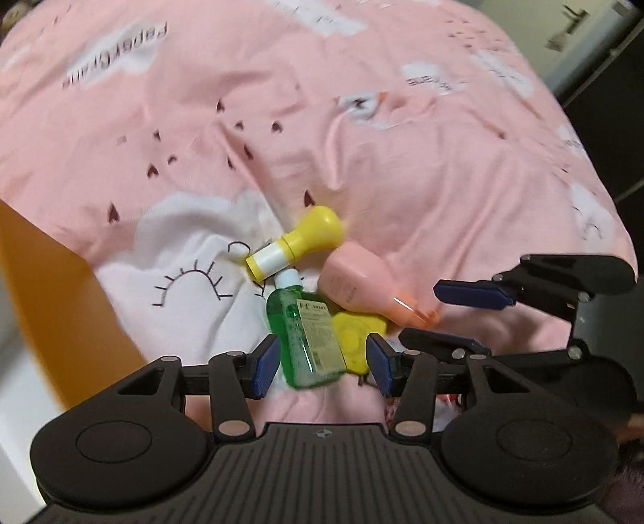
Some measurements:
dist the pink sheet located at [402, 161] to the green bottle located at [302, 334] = 16.8 centimeters
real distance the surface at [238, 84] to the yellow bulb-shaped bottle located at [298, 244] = 20.4 centimeters
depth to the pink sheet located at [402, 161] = 24.4 centimeters
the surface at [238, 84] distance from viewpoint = 27.7 centimeters
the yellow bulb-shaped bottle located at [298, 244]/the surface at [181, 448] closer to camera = the surface at [181, 448]
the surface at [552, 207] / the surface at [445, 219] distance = 14.5 centimeters
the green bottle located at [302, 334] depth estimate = 21.3 centimeters
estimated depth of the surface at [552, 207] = 25.1 centimeters
